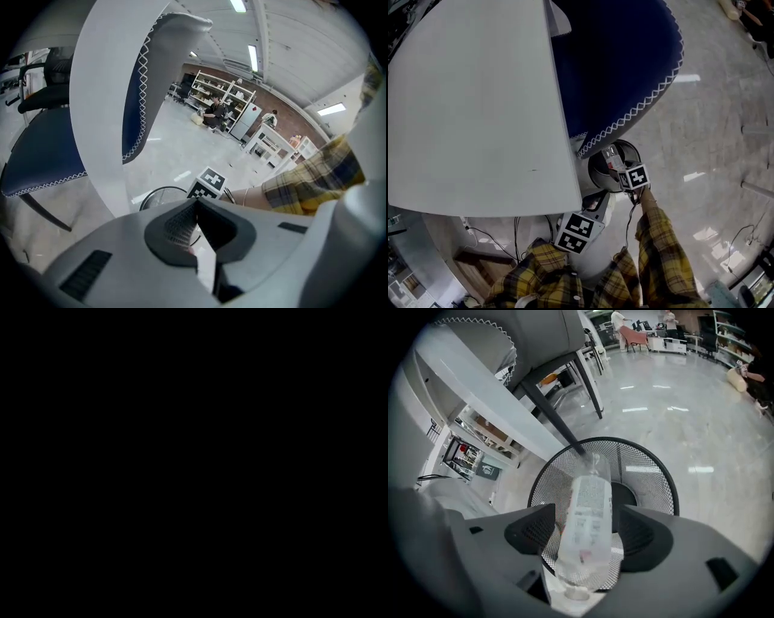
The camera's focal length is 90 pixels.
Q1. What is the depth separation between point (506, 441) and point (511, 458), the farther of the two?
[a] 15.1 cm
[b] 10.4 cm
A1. [a] 15.1 cm

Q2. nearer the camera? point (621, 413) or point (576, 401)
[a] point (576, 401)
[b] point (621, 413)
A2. [b] point (621, 413)

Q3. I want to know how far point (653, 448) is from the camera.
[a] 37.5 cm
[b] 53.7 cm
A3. [a] 37.5 cm

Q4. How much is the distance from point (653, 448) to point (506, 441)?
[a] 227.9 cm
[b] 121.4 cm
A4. [b] 121.4 cm

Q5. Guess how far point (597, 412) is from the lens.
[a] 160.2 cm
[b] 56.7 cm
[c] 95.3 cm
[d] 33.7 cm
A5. [b] 56.7 cm

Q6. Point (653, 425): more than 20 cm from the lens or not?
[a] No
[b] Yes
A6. [b] Yes

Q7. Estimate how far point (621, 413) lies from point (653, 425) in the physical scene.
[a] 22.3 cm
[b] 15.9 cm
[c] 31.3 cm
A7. [a] 22.3 cm

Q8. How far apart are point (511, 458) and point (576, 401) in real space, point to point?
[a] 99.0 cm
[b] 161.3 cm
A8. [a] 99.0 cm

